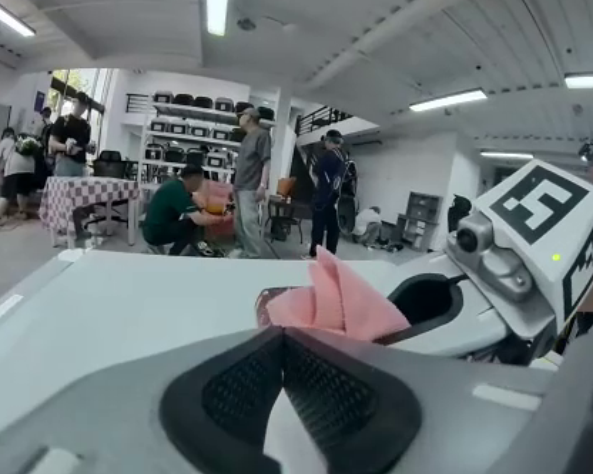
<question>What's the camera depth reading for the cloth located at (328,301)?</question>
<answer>roughly 0.14 m</answer>
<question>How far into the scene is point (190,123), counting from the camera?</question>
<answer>roughly 2.83 m</answer>
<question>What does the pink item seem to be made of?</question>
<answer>Soft folded fabric</answer>
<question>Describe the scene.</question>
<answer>A gripper with dark, textured fingers points over a pale tabletop, where a pink cloth sits near another gripper-like device with a black and white marker on it. Behind the table is a bright, white-walled workshop with loaded shelves and a checkered tablecloth on a table. Several people are standing or crouching around the room.</answer>
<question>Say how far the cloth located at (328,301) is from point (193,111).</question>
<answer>roughly 3.70 m</answer>
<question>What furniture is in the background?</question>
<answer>Shelves, a covered table, chairs, stacked drawers or crates</answer>
